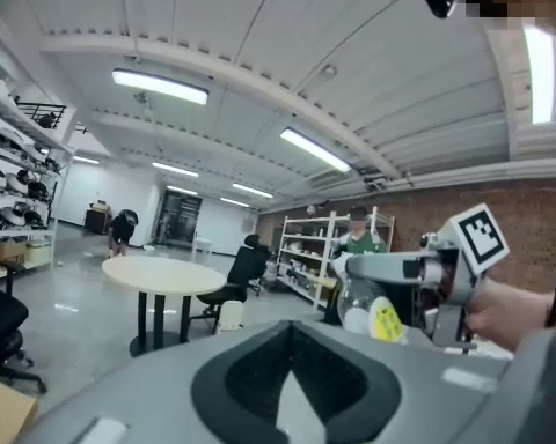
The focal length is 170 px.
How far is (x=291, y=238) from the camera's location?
16.060 ft

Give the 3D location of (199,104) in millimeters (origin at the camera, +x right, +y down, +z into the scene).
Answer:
(-1077, -1635, 2094)

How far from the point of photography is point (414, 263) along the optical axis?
144 mm

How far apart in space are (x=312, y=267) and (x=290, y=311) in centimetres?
166.8

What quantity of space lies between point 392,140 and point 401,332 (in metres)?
2.657

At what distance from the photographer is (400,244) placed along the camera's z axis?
7.989ft

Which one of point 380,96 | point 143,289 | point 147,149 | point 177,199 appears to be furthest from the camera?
point 177,199

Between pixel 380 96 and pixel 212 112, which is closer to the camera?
pixel 380 96

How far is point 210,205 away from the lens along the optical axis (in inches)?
218.14

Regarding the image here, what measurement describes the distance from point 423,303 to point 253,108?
100.26 inches

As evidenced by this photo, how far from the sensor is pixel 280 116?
2.152 metres

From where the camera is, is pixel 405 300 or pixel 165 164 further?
pixel 165 164

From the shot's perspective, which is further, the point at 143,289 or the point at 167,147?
the point at 167,147

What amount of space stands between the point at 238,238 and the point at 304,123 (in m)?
4.569

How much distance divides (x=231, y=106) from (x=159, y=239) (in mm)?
4570

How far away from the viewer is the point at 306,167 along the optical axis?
11.497 ft

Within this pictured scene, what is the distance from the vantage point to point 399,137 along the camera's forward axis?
6.250ft

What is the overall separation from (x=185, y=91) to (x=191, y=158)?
283.8 cm

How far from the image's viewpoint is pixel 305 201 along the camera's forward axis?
519.4 cm

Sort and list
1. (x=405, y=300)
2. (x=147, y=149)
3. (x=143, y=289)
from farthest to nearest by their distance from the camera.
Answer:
(x=147, y=149) → (x=143, y=289) → (x=405, y=300)

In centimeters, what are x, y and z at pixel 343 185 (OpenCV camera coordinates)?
(124.5, -71.3, 320.7)

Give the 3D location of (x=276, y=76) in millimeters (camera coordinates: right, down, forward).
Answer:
(-29, -1496, 1534)

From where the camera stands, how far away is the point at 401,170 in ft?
8.606
